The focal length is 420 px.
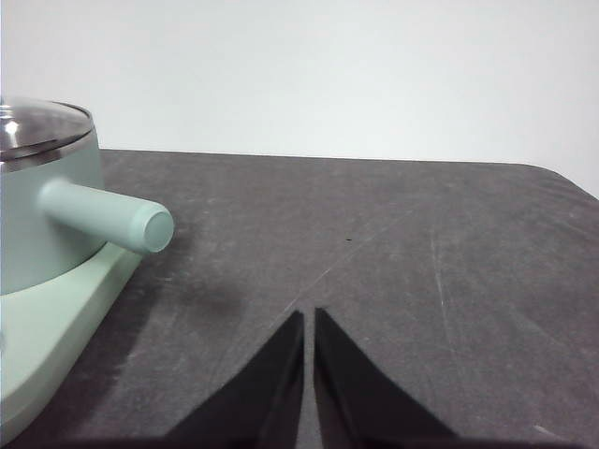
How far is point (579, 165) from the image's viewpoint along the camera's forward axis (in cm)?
74.6

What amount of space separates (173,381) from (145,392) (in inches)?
0.71

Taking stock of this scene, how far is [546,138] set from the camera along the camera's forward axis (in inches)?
28.56

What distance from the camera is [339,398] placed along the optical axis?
79 millimetres

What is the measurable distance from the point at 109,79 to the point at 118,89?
0.019m

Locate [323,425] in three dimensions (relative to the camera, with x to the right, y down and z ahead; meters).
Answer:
(0.004, 0.051, 0.107)

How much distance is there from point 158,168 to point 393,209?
35.4 centimetres

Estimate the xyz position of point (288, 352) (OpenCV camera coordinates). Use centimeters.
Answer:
(-0.4, 2.9, 9.4)

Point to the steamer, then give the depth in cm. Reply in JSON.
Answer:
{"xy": [37, 220], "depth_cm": 26.5}

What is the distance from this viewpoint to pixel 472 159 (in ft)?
2.429

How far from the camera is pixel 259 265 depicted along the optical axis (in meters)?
0.416

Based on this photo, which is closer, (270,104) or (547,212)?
(547,212)

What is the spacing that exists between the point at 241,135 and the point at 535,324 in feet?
1.711

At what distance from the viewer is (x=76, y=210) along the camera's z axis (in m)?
0.256

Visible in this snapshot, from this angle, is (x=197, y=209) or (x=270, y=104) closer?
(x=197, y=209)

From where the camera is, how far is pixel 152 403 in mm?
267

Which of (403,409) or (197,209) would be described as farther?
(197,209)

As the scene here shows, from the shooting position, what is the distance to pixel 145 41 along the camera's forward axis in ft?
2.112
